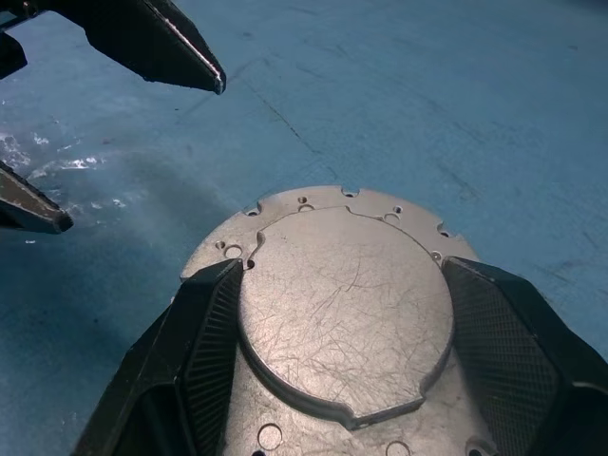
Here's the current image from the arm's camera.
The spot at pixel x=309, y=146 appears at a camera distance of two hundred millimetres.
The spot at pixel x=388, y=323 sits ninety millimetres from the camera.
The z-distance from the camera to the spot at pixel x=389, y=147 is two hundred two millimetres.
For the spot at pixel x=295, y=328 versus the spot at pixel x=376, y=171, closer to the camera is the spot at pixel x=295, y=328.
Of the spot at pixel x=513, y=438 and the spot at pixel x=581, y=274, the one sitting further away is the spot at pixel x=581, y=274.
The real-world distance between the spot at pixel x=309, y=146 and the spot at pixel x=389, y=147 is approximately forty-four millimetres.
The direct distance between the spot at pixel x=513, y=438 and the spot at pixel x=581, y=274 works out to one hundred seventeen millimetres.
